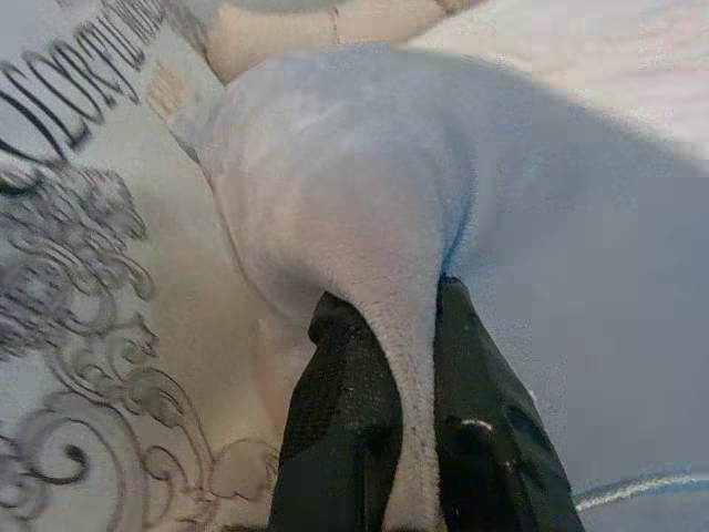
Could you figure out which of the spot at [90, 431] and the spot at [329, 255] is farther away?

The spot at [90, 431]

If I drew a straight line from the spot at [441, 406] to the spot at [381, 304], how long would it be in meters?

0.017 m

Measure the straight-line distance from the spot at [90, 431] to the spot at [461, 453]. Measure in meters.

0.136 m

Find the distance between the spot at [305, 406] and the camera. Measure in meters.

0.063 m

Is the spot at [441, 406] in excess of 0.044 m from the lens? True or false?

True

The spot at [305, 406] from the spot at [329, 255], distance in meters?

0.026 m

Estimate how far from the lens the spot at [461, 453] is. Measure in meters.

0.058 m

